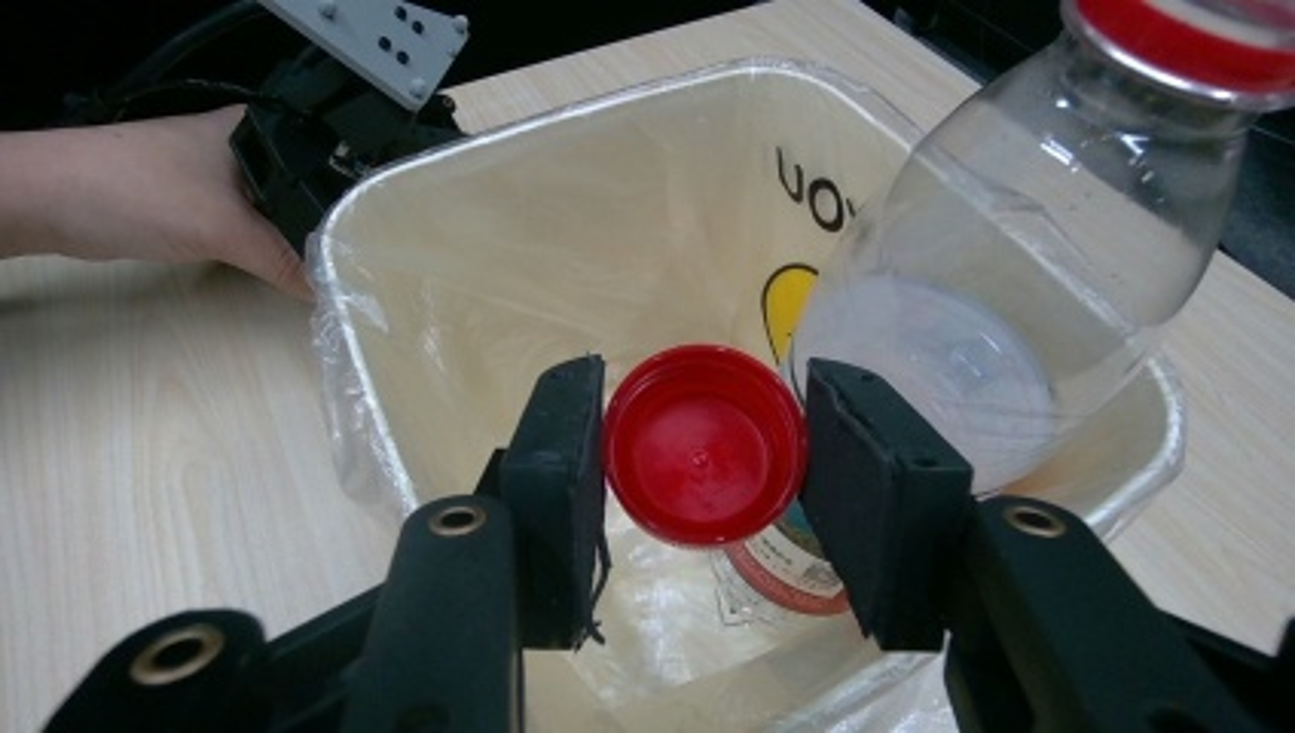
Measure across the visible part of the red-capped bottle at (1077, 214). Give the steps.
Actual size ≈ 4.9 cm
Edge pixels: (940, 122), (1191, 290)
Size in the image = √((1191 − 940)² + (290 − 122)²) = 302 px
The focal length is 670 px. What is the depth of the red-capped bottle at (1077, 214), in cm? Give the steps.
Distance = focal length × actual size ÷ size in the image = 670 × 4.9 ÷ 302 = 10.9 cm
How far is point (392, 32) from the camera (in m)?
0.228
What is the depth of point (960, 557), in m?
0.072
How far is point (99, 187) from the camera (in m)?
0.249
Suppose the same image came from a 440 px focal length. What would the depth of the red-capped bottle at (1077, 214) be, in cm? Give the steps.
Distance = focal length × actual size ÷ size in the image = 440 × 4.9 ÷ 302 = 7.1 cm
